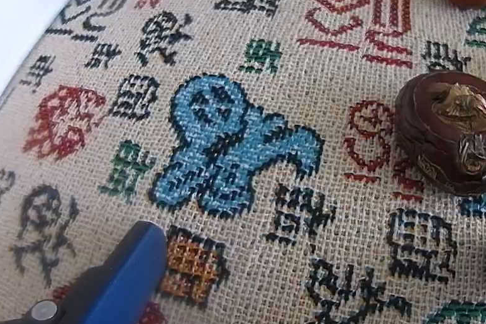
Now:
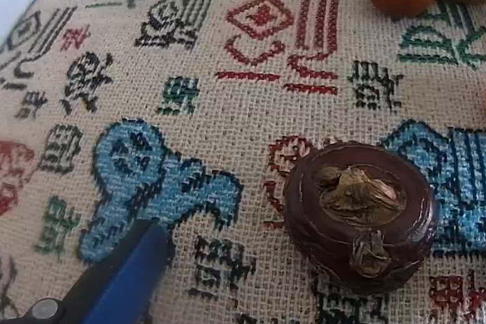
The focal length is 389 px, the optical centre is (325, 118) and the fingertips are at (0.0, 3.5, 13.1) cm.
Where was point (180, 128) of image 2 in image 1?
[263, 85]
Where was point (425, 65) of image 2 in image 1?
out of view
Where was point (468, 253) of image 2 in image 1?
out of view
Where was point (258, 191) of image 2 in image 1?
[339, 146]
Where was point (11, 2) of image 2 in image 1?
out of view
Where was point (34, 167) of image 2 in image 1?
[105, 113]
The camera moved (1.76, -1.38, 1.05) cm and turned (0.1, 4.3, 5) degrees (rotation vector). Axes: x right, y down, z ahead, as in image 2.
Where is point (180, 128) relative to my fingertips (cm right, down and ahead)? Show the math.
Same point in image 1: (263, 85)
Lens distortion: too large to triangulate
Estimated depth: about 13.8 cm
Right of the camera: about -5.4 cm
Down from the camera: about 0.4 cm
Offset = (right, down, depth) - fingertips = (-5.4, 0.4, 13.8) - (0.0, 3.5, 13.1) = (-5.4, -3.1, 0.7) cm
If I closed now, would that point be between the fingertips? no
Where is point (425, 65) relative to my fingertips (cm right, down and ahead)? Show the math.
Same point in image 1: out of view, so can't triangulate
Estimated depth: about 15.8 cm
Right of the camera = (x - centre x) * depth / focal length = (425 - 325) * 15.8 / 389 = 4.1 cm
Down from the camera = (y - centre y) * depth / focal length = (65 - 118) * 15.8 / 389 = -2.2 cm
Offset = (right, down, depth) - fingertips = (4.1, -2.2, 15.8) - (0.0, 3.5, 13.1) = (4.1, -5.7, 2.7) cm
If I closed now, would that point be between the fingertips? no
